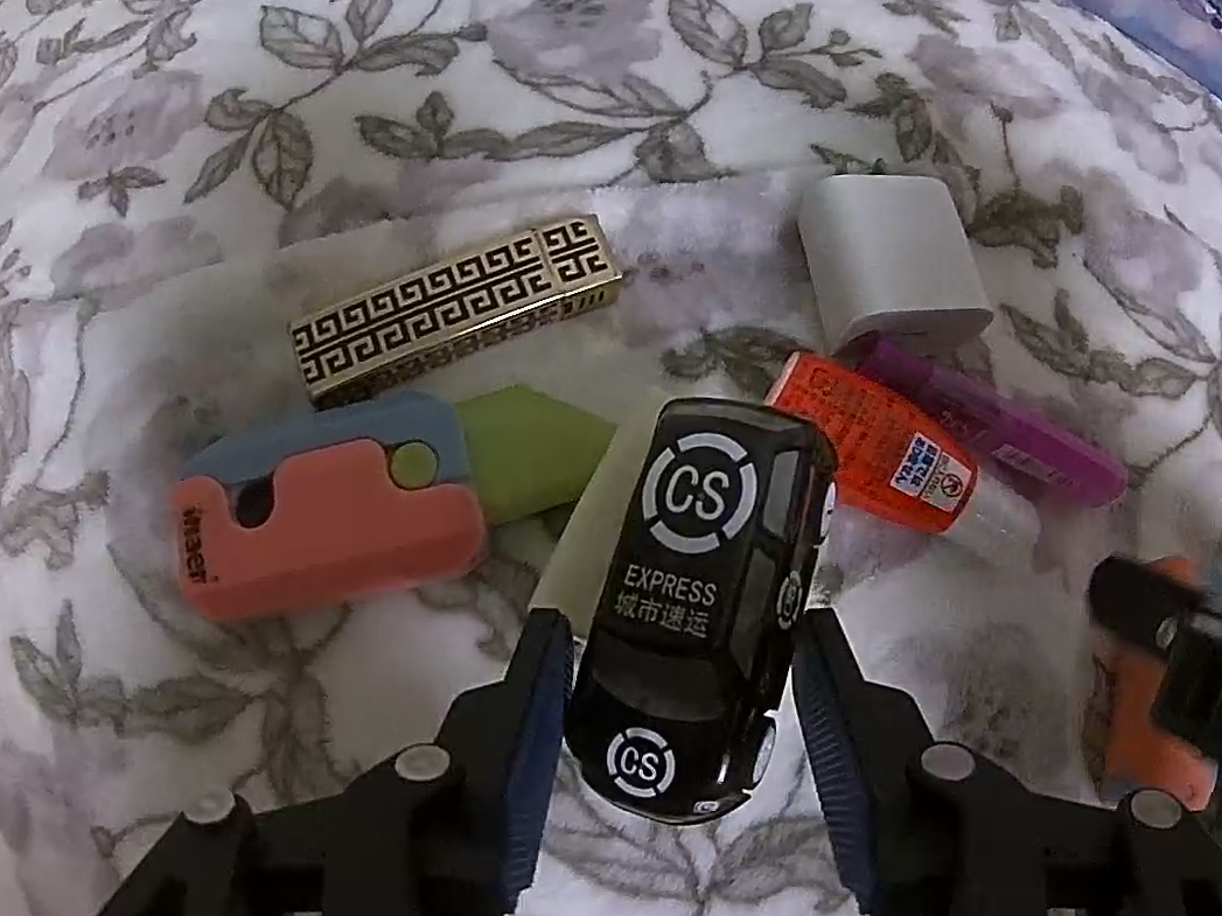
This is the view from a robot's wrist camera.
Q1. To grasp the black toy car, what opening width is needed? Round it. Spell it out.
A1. Three centimetres.

